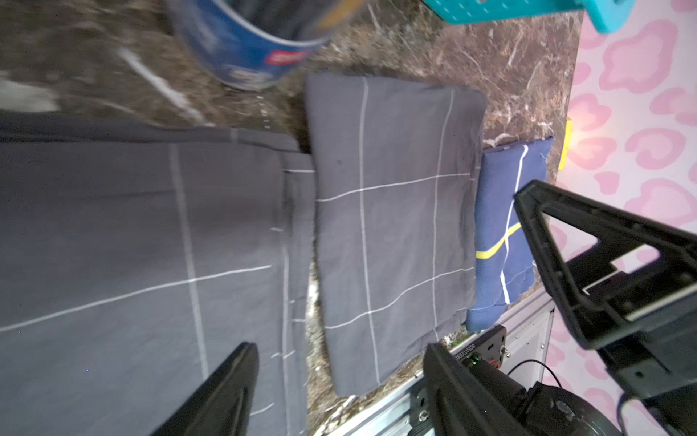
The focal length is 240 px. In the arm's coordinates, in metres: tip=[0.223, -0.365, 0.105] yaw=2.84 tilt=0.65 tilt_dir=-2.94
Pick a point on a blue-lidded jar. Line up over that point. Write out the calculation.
Blue-lidded jar: at (252, 62)
Going straight down, the gripper lands at: (275, 280)
Offset right in the picture ≈ -0.015 m
Offset up in the picture ≈ 0.111 m
Picture right, in the arm's axes = (cos(yaw), sin(yaw)) = (cos(2.84), sin(2.84)) = (-0.955, 0.297)
Picture up, in the arm's axes = (-sin(yaw), cos(yaw)) = (-0.297, -0.955)
Move = offset right × picture right + offset up × picture up = -0.015 × (-0.955, 0.297) + 0.111 × (-0.297, -0.955) = (-0.019, -0.110) m
New position = tip + move = (0.223, -0.365) + (-0.019, -0.110) = (0.204, -0.475) m
Length of the move = √((-0.019)² + (-0.110)²) = 0.112 m
Lined up before the move (within 0.02 m)? 0.112 ≥ 0.02, so no
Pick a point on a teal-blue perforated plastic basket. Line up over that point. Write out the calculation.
Teal-blue perforated plastic basket: at (608, 12)
Going straight down, the gripper lands at: (275, 280)
Offset right in the picture ≈ 0.182 m
Offset up in the picture ≈ 0.155 m
Picture right, in the arm's axes = (cos(yaw), sin(yaw)) = (cos(2.84), sin(2.84)) = (-0.955, 0.297)
Picture up, in the arm's axes = (-sin(yaw), cos(yaw)) = (-0.297, -0.955)
Move = offset right × picture right + offset up × picture up = 0.182 × (-0.955, 0.297) + 0.155 × (-0.297, -0.955) = (-0.220, -0.094) m
New position = tip + move = (0.223, -0.365) + (-0.220, -0.094) = (0.003, -0.459) m
Length of the move = √((-0.220)² + (-0.094)²) = 0.239 m
Lined up before the move (within 0.02 m)? 0.239 ≥ 0.02, so no
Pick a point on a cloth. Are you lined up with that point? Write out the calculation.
Cloth: at (395, 133)
Going straight down, the gripper lands at: (275, 280)
Offset right in the picture ≈ 0.106 m
Offset up in the picture ≈ 0.095 m
Picture right, in the arm's axes = (cos(yaw), sin(yaw)) = (cos(2.84), sin(2.84)) = (-0.955, 0.297)
Picture up, in the arm's axes = (-sin(yaw), cos(yaw)) = (-0.297, -0.955)
Move = offset right × picture right + offset up × picture up = 0.106 × (-0.955, 0.297) + 0.095 × (-0.297, -0.955) = (-0.129, -0.059) m
New position = tip + move = (0.223, -0.365) + (-0.129, -0.059) = (0.094, -0.424) m
Length of the move = √((-0.129)² + (-0.059)²) = 0.142 m
Lined up (within 0.02 m)? 0.142 ≥ 0.02, so no
